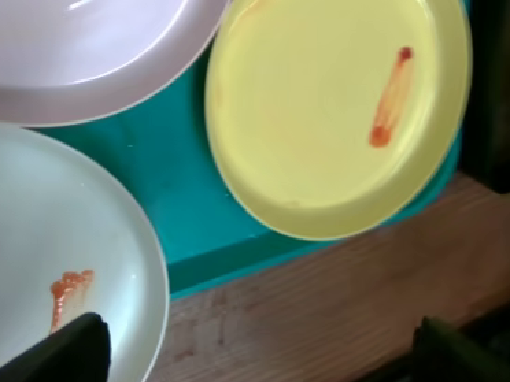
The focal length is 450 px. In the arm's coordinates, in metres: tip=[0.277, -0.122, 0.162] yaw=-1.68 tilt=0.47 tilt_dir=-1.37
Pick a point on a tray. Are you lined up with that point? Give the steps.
Tray: at (144, 143)
Going straight down, the gripper lands at: (123, 153)
Error right in the image ≈ 0.011 m
Error up in the image ≈ 0.005 m
Image right, in the arm's axes = (cos(yaw), sin(yaw)) = (cos(-1.68), sin(-1.68)) = (-0.109, -0.994)
Image up, in the arm's axes = (-sin(yaw), cos(yaw)) = (0.994, -0.109)
Move = error right × image right + error up × image up = 0.011 × (-0.109, -0.994) + 0.005 × (0.994, -0.109) = (0.004, -0.011) m
Target = tip + move = (0.277, -0.122) + (0.004, -0.011) = (0.281, -0.133) m
Distance to move = √(0.004² + (-0.011)²) = 0.012 m
Lined up (within 0.02 m)? 0.012 < 0.02, so yes
